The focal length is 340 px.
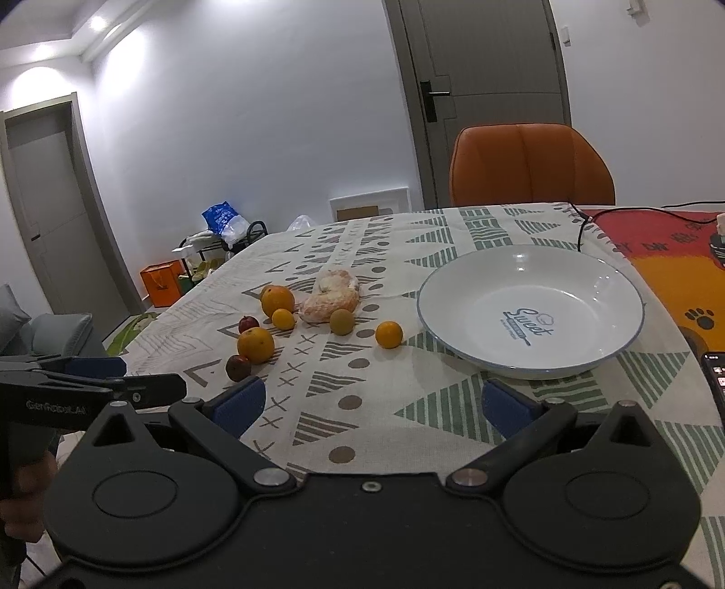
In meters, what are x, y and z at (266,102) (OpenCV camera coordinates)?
(-0.611, -1.132, 1.643)

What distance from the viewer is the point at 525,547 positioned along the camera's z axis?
37mm

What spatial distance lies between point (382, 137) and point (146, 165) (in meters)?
1.74

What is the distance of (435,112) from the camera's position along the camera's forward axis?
154.0 cm

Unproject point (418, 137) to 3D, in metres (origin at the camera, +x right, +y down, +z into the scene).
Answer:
(0.240, -0.845, 1.627)

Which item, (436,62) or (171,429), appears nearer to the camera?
(171,429)

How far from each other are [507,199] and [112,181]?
2.81m

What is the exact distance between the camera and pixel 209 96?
1.65 metres

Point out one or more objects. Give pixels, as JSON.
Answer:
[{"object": "red-orange cloth", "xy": [671, 272]}, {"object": "phone", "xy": [716, 376]}]

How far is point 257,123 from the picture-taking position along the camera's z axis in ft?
5.62

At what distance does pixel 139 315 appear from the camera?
2320 mm

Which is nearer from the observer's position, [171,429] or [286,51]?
[171,429]

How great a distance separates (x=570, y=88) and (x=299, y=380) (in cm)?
187.0

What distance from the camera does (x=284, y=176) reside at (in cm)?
186.3

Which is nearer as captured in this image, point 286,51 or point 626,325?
point 626,325

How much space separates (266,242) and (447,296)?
50.0 cm

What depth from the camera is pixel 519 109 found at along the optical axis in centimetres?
143.8

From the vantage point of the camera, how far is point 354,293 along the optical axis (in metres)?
0.36
